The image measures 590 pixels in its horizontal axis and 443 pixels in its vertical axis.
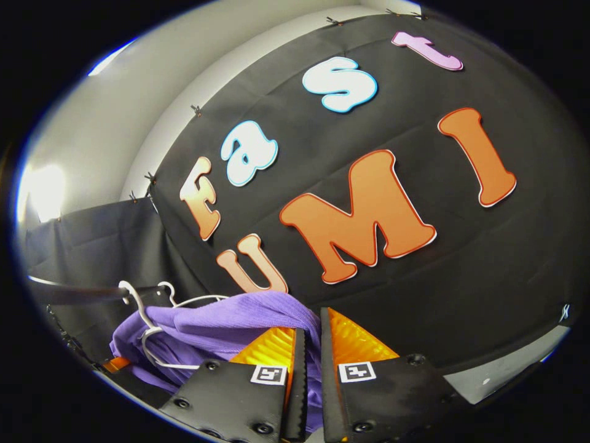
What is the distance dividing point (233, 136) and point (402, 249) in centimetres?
74.6

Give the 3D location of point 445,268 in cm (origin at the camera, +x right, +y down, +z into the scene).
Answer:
(44.5, 15.7, 44.1)

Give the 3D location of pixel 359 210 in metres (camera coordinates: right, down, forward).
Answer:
(0.175, -0.034, 0.515)

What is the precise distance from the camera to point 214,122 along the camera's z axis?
735mm

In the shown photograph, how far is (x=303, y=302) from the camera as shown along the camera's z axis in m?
0.68

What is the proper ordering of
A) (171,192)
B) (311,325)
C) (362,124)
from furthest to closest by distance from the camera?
(171,192) → (362,124) → (311,325)

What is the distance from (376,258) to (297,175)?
36.7 centimetres

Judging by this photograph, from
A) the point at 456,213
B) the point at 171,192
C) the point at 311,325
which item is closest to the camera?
the point at 311,325

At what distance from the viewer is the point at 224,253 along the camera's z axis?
790 mm

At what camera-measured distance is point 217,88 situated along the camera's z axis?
2.415 feet

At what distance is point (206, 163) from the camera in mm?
768

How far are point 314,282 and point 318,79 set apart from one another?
2.618 feet

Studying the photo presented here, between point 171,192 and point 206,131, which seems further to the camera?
point 171,192

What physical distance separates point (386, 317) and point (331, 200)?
49.8 centimetres

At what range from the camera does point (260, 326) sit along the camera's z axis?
0.394 ft

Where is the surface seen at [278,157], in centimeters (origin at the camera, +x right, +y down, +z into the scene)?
(-5.5, -23.4, 60.8)

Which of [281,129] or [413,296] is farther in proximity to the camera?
[281,129]

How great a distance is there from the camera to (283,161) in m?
0.60

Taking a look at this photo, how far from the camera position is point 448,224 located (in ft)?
1.37

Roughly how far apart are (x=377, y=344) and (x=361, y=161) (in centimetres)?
50.5

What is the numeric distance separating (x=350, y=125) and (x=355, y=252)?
0.42 meters

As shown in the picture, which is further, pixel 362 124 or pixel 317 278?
pixel 317 278

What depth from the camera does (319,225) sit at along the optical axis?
0.57 m
